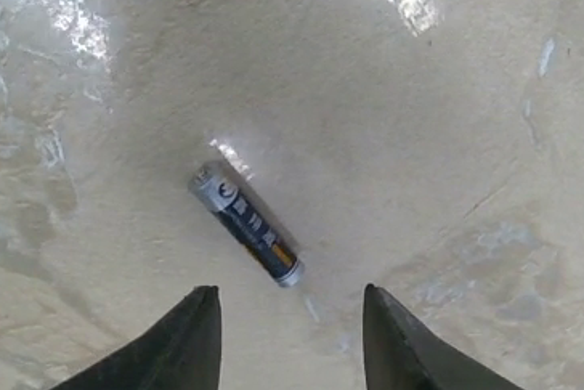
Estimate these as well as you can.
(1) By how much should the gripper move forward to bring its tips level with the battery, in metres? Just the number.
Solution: 0.031
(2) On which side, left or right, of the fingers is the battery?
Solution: left
